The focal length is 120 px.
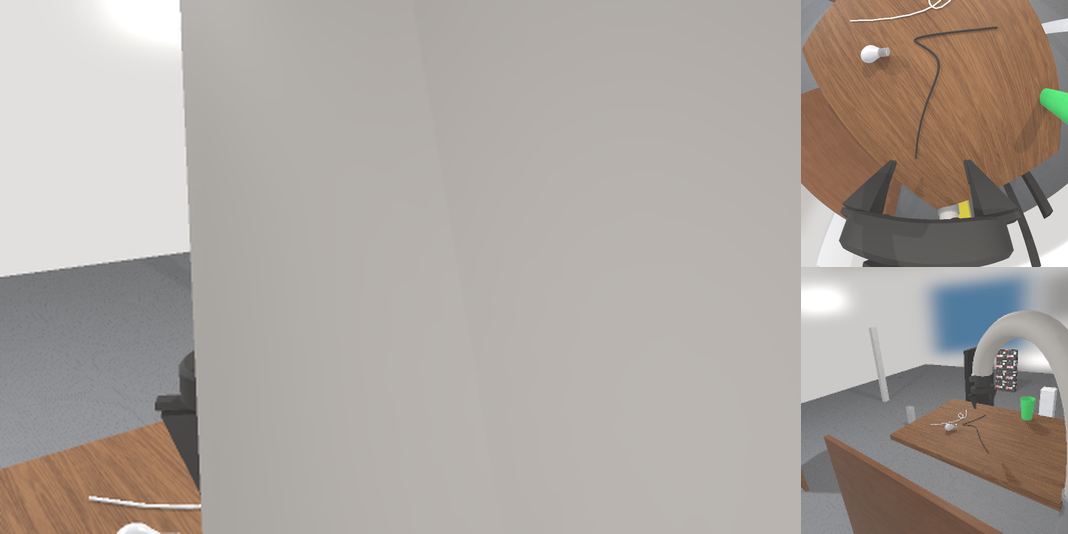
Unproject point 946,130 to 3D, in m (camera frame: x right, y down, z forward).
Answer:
(0.027, -0.008, 0.264)

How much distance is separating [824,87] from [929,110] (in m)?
0.283

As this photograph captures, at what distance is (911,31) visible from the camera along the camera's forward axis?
0.167m

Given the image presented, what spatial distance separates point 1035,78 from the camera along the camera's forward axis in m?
0.194

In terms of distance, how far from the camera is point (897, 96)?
0.755 feet

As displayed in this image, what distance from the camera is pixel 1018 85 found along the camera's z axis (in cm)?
20.8

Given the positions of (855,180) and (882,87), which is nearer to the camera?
(882,87)

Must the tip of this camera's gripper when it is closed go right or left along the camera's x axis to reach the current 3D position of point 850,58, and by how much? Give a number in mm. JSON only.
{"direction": "left", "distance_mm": 174}

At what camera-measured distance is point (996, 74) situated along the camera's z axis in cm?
20.1

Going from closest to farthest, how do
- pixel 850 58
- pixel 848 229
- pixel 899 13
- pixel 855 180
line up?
1. pixel 848 229
2. pixel 899 13
3. pixel 850 58
4. pixel 855 180

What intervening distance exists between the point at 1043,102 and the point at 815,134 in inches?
30.79

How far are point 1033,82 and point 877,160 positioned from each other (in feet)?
1.446

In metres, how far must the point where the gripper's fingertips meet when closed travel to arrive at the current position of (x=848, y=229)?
0.093

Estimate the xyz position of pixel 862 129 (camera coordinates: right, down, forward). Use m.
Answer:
(-0.176, -0.010, 0.268)

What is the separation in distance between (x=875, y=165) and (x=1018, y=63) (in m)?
0.738

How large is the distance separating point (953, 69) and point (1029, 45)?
186 millimetres

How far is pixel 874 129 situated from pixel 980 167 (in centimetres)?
29.1

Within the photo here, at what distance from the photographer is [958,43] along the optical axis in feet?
0.584

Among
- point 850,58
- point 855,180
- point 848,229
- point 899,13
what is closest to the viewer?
point 848,229

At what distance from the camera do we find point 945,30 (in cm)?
16.7

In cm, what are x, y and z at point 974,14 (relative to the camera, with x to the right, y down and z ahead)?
(7.2, -22.0, 14.4)

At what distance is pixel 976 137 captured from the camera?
0.893ft

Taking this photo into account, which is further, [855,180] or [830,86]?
[855,180]

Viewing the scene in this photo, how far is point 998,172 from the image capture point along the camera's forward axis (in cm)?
33.2

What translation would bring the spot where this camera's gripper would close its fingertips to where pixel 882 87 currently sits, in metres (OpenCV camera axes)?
(-0.100, -0.118, 0.101)

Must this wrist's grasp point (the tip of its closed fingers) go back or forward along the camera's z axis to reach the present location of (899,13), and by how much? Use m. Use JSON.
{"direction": "forward", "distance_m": 0.026}
